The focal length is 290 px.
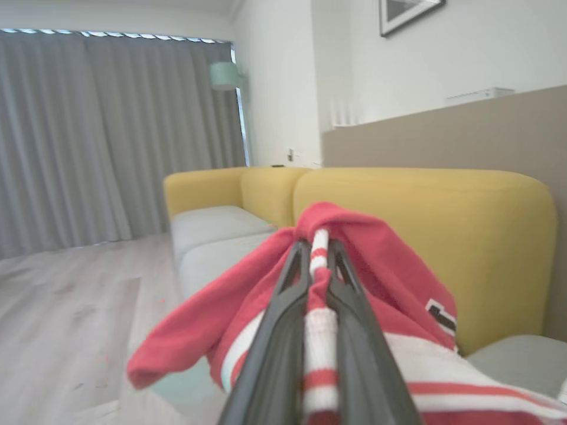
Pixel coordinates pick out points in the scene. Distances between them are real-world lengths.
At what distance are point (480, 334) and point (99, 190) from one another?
338.2 cm

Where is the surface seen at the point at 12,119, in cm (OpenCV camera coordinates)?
(-243.2, -83.5, 278.3)

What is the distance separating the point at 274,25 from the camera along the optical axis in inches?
87.45

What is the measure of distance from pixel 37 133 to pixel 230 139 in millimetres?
1780

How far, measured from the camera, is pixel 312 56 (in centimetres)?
175.2

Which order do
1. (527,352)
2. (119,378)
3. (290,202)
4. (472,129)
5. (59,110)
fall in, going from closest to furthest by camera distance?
(527,352)
(472,129)
(119,378)
(290,202)
(59,110)

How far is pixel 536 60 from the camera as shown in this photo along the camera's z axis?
0.895 m

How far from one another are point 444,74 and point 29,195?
354.7cm

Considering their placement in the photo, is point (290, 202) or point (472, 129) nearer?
point (472, 129)

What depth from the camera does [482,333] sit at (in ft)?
2.099

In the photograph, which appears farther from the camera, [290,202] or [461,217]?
[290,202]

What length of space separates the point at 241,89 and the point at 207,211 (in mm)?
1663

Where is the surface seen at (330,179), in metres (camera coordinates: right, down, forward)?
(0.209, -0.144, 1.274)

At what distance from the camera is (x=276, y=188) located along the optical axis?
1783mm

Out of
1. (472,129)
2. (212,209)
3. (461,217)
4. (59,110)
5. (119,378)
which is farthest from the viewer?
(59,110)

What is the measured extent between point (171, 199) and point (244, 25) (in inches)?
71.78

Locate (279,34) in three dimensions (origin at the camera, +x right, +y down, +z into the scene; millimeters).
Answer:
(-29, -1303, 2166)

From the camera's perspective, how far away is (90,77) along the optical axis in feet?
9.669

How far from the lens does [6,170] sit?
2809 mm

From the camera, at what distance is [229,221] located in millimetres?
1920

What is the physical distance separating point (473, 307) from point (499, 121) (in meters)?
0.574

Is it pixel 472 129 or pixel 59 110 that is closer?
pixel 472 129

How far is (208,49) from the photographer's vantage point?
3.307m
